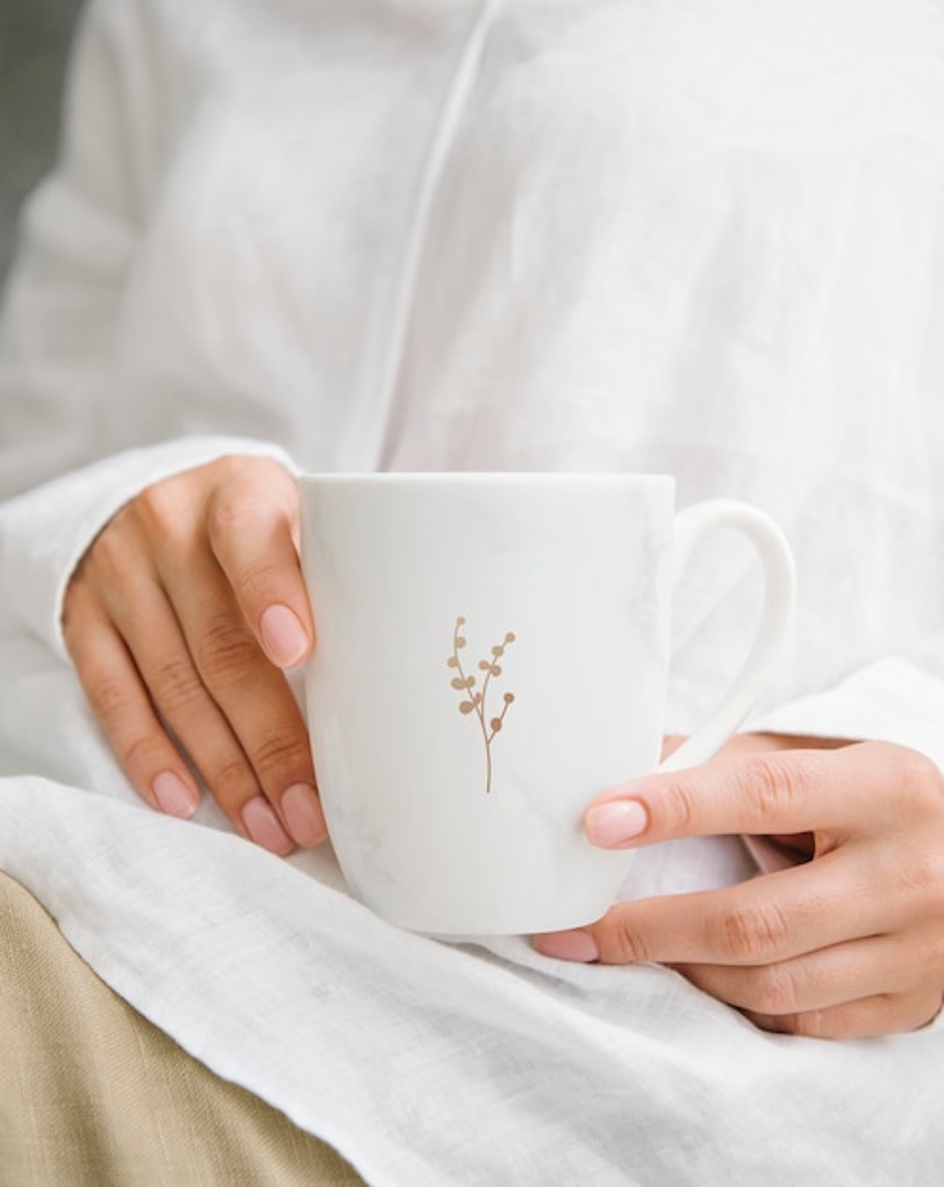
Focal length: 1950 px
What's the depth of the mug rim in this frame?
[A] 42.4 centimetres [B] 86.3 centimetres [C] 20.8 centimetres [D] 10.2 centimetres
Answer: [A]
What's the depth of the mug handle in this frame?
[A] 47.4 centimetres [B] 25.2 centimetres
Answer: [A]
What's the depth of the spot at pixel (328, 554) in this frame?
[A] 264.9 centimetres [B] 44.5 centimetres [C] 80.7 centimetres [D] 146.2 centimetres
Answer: [B]
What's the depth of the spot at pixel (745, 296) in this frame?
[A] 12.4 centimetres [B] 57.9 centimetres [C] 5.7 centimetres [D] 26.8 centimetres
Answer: [B]
